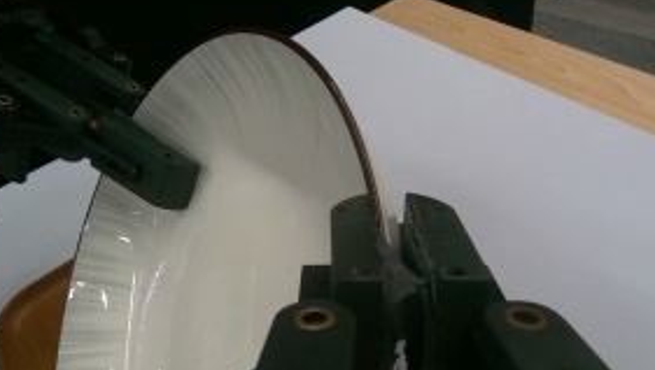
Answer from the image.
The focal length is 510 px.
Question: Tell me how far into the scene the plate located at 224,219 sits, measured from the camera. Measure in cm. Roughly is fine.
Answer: That's 19 centimetres.

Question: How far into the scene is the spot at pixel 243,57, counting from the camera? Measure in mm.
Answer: I'd estimate 172 millimetres.

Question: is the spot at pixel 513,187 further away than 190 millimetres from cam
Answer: yes

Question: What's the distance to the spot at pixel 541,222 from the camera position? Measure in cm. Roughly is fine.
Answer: The spot at pixel 541,222 sits about 36 centimetres away.

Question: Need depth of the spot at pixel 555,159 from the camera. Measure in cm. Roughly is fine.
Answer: Roughly 40 centimetres from the viewpoint.

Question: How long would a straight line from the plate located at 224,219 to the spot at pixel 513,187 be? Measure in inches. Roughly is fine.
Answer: Roughly 10 inches in a straight line.

